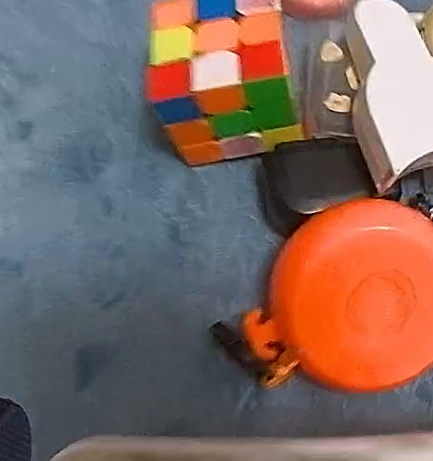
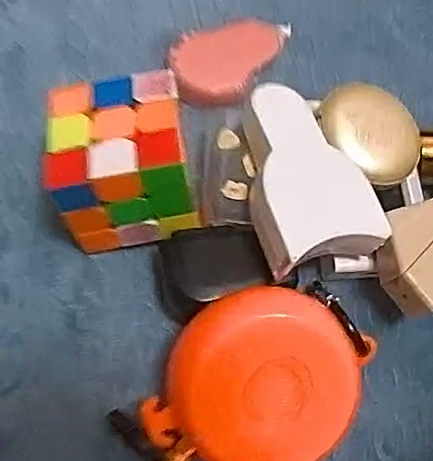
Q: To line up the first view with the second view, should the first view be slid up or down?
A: Down.
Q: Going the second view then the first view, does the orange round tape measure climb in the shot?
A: Yes.
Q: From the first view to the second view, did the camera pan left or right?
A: Right.
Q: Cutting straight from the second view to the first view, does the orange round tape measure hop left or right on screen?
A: Right.
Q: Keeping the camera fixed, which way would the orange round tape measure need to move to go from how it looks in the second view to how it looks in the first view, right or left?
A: Right.
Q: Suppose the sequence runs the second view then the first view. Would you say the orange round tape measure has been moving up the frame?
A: Yes.
